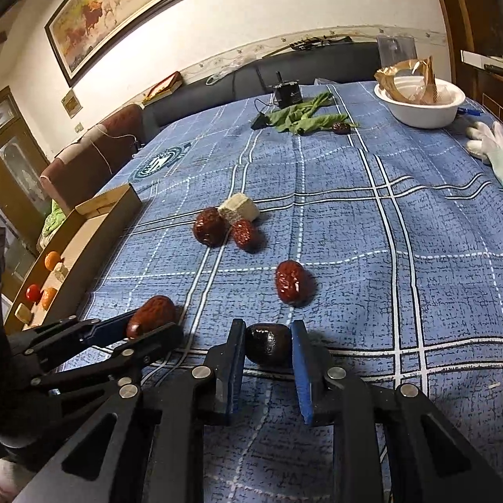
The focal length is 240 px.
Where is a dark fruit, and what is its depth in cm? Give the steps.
Location: (268, 342)
Opposite edges: (268, 323), (268, 366)
Span in the image = 366 - 323 = 43 px
Real span ≈ 2.1 cm
Distance = focal length × real span / span in the image = 240 × 2.1 / 43 = 11.7 cm
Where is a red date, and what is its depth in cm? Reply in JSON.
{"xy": [156, 312], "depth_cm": 15.9}
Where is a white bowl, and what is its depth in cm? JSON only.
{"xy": [416, 115], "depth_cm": 23.7}
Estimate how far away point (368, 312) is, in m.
0.14
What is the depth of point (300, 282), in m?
0.15
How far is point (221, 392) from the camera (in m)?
0.07
